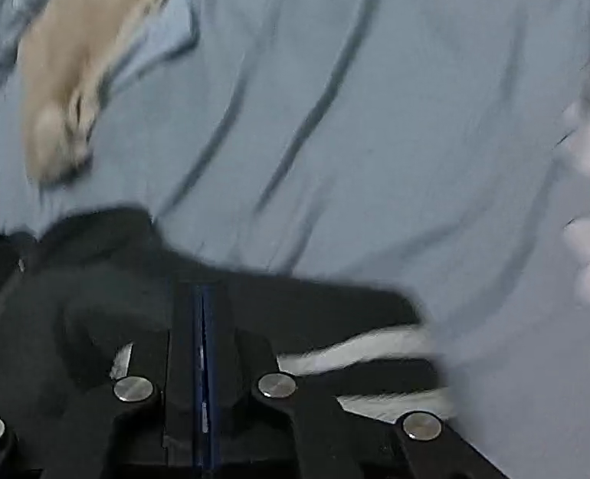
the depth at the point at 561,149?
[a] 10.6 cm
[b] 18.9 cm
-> [b]
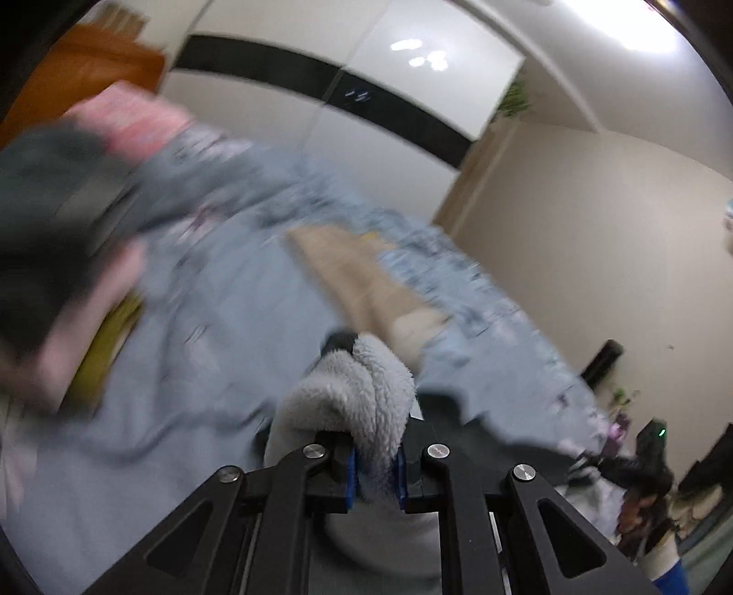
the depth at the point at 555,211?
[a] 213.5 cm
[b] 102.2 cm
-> [a]
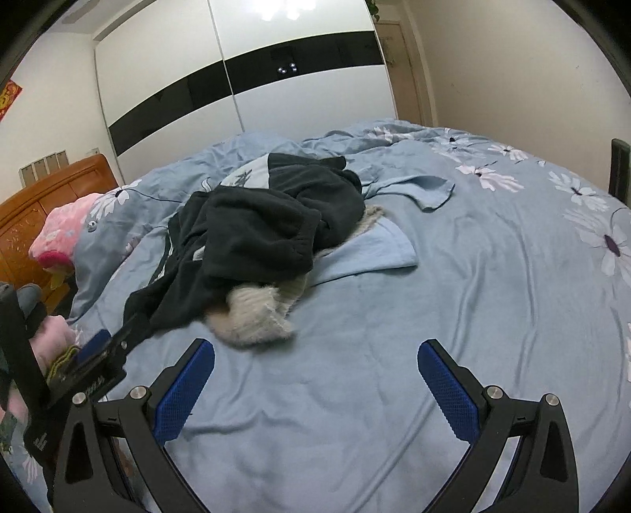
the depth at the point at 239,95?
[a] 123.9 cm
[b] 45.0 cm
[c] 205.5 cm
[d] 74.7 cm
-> [a]
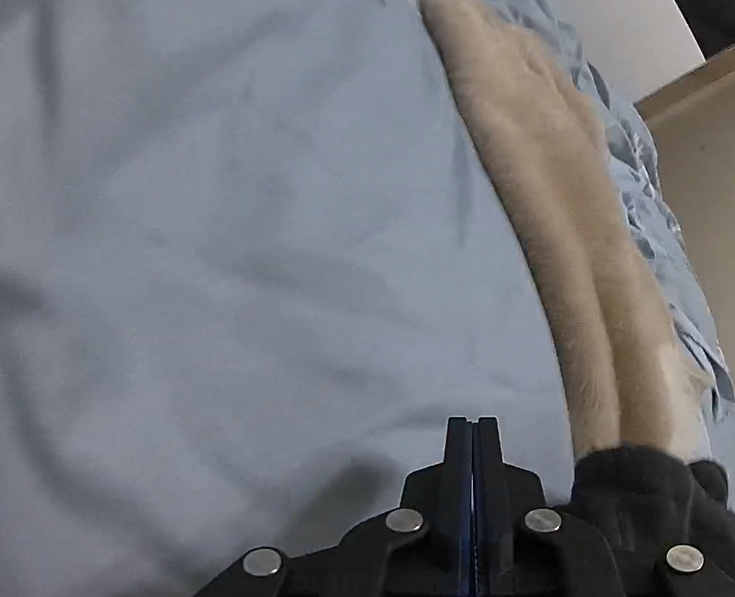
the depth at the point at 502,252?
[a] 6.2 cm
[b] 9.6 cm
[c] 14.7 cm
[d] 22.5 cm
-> [d]
